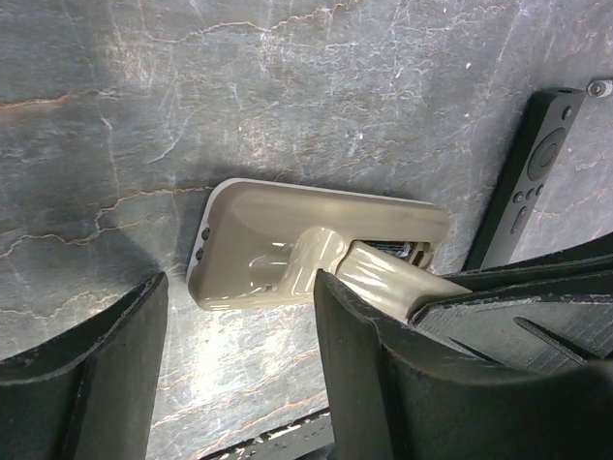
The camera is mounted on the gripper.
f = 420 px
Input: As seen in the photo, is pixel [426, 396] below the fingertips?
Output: yes
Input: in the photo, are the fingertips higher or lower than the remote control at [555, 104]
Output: lower
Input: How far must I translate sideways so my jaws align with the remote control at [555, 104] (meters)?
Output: right 0.165
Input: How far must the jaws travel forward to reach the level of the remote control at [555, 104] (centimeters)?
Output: 10.7
